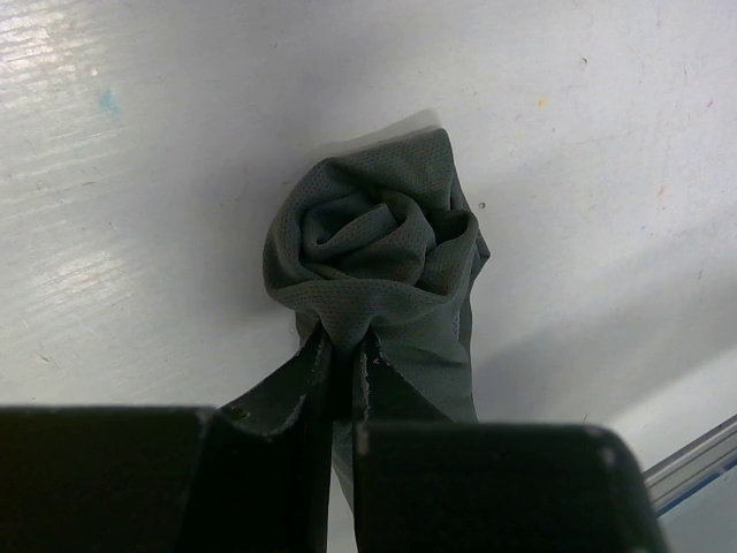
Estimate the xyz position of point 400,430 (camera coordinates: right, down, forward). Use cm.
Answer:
(0.2, 1.1, 3.3)

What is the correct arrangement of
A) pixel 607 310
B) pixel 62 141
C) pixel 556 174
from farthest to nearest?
pixel 607 310
pixel 556 174
pixel 62 141

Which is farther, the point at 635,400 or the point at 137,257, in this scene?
the point at 635,400

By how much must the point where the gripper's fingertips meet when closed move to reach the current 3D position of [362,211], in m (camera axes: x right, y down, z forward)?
(0.004, -0.041, 0.004)

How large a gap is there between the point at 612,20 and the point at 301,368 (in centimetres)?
16.9

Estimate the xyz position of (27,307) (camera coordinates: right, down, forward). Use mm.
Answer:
(-101, 8, 132)

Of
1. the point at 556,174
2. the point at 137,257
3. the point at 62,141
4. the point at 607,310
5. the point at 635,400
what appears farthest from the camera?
the point at 635,400

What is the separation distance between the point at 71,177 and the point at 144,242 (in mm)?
26

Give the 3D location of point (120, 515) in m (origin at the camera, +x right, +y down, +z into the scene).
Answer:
(-0.016, 0.016, 0.029)

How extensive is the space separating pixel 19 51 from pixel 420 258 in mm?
118

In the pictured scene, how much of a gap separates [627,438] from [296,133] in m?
0.315

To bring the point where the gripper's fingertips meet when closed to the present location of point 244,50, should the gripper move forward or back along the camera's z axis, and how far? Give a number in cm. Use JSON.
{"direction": "back", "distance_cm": 2.5}

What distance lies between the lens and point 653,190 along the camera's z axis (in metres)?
0.214

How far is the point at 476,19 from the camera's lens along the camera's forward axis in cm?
14.5

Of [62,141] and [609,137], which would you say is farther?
[609,137]

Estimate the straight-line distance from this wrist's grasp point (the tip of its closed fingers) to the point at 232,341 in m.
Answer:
0.046

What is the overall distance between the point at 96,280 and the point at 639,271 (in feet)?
0.818

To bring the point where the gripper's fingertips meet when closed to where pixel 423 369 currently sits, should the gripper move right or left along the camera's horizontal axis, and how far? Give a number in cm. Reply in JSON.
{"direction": "right", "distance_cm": 2.7}

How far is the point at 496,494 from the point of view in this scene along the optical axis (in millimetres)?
30

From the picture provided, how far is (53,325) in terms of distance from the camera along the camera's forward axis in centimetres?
13.7

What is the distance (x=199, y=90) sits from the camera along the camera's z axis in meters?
0.125

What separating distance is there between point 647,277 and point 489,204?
0.408ft

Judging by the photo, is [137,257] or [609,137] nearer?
[137,257]

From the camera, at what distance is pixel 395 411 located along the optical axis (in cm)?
7.8

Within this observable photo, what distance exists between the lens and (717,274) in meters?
0.269

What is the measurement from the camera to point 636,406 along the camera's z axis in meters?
0.301

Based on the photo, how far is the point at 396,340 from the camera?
15.3 centimetres
